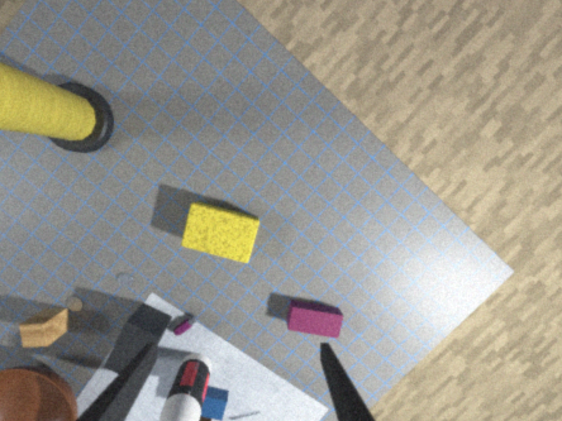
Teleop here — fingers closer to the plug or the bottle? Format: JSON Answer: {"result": "bottle"}
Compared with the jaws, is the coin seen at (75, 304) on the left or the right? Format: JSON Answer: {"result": "left"}
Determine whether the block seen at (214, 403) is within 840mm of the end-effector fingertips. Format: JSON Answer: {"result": true}
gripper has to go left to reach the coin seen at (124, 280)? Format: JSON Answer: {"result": true}
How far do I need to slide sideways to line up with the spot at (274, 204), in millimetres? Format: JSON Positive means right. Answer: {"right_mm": 27}
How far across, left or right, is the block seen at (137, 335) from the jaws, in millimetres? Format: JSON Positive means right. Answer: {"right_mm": -157}
